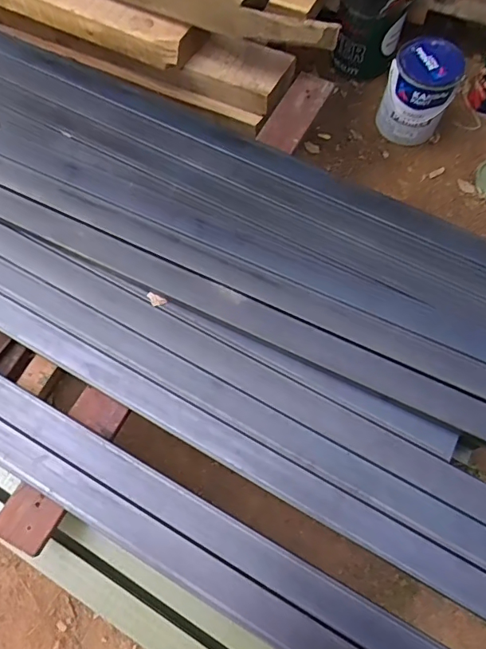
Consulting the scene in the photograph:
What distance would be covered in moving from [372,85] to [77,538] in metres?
1.33

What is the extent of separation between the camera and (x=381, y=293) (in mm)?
839

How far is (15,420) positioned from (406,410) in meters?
0.64

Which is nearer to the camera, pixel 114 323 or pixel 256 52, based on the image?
pixel 114 323

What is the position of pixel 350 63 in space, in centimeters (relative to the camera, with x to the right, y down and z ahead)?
(30.6, -74.4, 134.4)

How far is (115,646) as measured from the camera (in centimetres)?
89.4

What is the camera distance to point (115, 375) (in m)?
0.81

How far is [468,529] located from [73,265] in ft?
2.59

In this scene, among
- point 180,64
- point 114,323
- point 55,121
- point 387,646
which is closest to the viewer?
point 387,646

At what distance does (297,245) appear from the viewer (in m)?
0.88

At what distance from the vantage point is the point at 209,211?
2.935ft

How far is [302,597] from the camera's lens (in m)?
0.68

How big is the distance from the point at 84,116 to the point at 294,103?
0.46 meters

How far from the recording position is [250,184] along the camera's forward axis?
94.1cm

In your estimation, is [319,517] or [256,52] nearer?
[319,517]

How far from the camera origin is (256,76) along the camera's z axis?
1123 millimetres

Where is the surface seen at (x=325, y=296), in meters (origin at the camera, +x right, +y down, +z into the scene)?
(0.144, -0.048, 0.820)

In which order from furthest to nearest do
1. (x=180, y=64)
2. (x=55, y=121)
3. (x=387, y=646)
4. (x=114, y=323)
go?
(x=180, y=64) → (x=55, y=121) → (x=114, y=323) → (x=387, y=646)

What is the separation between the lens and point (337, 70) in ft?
4.54

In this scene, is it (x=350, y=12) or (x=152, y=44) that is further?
(x=350, y=12)

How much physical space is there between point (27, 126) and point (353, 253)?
2.445ft

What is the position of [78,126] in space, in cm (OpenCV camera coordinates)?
(-35.2, -42.4, 101.0)

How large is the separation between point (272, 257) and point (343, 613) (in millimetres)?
574
